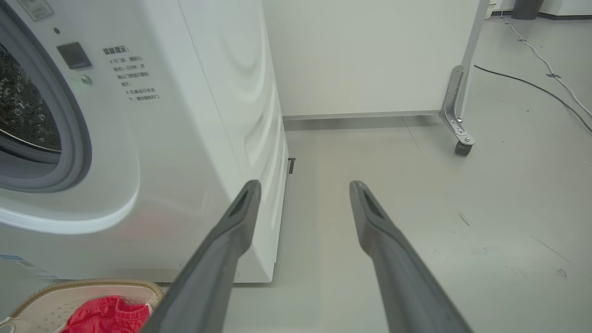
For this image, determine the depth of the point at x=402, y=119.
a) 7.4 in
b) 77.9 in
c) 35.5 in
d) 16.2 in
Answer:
c) 35.5 in
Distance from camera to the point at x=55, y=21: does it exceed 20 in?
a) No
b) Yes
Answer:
a) No
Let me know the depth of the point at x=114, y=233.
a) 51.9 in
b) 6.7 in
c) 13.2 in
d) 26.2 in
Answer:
c) 13.2 in
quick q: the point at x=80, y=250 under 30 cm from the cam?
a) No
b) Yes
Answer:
a) No
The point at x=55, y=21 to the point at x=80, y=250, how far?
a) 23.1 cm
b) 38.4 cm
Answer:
b) 38.4 cm
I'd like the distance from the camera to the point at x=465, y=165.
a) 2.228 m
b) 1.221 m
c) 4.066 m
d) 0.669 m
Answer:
d) 0.669 m
